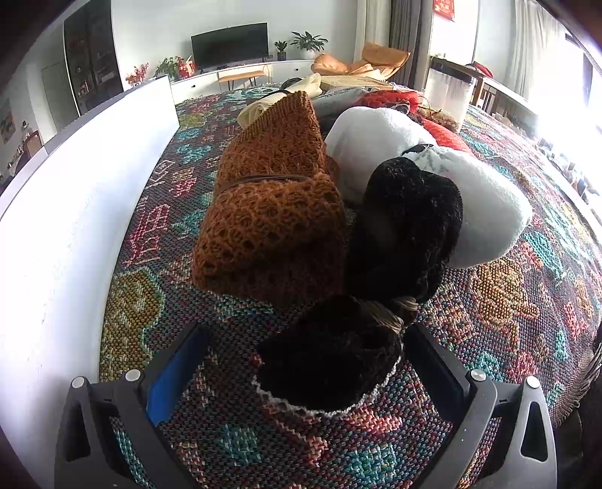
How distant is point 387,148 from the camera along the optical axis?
11.8cm

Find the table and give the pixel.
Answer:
[508,316]

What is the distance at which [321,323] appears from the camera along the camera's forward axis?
7.3 centimetres

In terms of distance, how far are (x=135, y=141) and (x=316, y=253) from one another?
0.738 feet

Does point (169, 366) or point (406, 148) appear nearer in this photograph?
point (169, 366)

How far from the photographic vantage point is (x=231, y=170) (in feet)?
0.391

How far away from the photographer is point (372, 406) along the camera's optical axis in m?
0.087

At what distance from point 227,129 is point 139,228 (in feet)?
0.615

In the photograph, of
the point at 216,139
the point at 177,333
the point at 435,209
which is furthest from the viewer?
the point at 216,139

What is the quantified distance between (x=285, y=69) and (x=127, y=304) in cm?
289.3

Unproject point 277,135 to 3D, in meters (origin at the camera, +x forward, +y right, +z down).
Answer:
(0.117, -0.015, -0.070)

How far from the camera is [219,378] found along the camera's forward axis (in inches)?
3.74

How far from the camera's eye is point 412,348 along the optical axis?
0.095 meters

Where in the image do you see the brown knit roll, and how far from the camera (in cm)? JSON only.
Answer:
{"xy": [271, 211], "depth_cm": 8.2}

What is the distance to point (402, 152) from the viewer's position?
11.6 cm

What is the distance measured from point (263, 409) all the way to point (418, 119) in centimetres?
22.8

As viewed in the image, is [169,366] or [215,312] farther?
[215,312]

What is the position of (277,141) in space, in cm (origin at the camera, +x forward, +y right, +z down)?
(11.8, -1.5, -6.5)

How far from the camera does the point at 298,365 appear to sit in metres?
0.063
